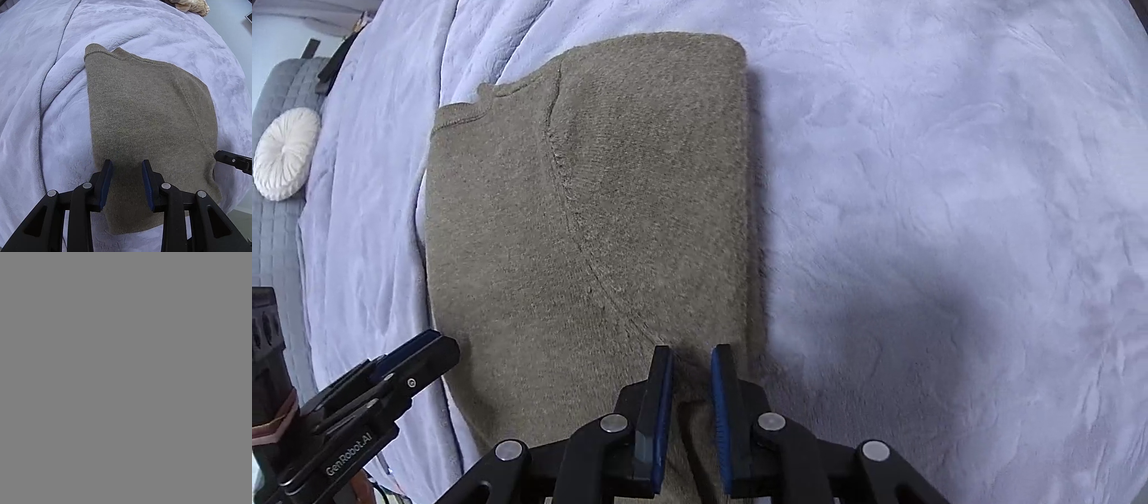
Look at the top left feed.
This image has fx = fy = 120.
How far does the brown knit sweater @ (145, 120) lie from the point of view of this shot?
roughly 15.9 centimeters
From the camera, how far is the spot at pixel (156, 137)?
roughly 15.6 centimeters
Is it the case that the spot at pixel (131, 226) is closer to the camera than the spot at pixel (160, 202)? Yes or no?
no
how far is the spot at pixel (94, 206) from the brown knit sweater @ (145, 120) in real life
roughly 12.2 centimeters
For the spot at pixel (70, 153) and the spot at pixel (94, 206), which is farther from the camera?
the spot at pixel (70, 153)
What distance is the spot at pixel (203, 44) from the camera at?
roughly 25.4 centimeters
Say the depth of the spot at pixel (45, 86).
roughly 16.4 centimeters
